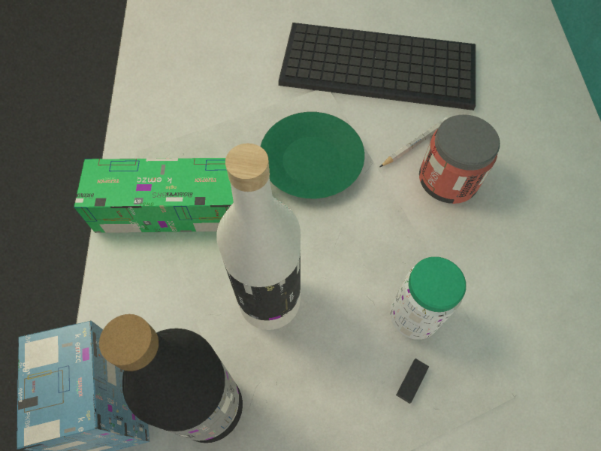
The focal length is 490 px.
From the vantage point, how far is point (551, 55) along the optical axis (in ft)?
2.640

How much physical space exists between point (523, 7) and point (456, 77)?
23.1cm

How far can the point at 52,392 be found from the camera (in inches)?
16.19

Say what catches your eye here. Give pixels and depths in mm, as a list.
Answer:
- bottle (173, 379): 344 mm
- jar (459, 158): 597 mm
- block (412, 380): 560 mm
- box (72, 395): 410 mm

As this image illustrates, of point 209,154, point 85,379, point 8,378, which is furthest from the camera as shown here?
point 8,378

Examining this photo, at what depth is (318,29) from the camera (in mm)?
811

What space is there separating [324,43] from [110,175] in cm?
40.1

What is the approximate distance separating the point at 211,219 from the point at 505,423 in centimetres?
41.7

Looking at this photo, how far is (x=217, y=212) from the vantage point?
23.95 inches

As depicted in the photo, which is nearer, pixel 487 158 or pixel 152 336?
pixel 152 336

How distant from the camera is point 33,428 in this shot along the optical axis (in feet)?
1.308

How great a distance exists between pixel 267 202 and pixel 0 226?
127.3cm

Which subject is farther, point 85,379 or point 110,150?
point 110,150

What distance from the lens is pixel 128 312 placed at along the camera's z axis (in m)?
0.607

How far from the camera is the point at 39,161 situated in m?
1.464

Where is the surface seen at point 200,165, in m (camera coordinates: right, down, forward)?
(-0.125, -0.075, 0.619)

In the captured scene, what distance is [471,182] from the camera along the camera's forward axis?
625mm

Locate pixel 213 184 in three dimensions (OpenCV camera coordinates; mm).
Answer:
(-106, -50, 607)
